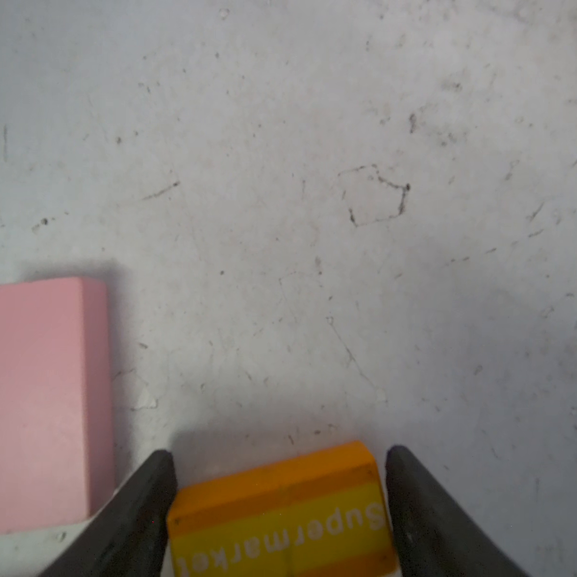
With respect to the TCP, which is closer, the orange printed block seen at (x=290, y=518) or the magenta slab?
the orange printed block
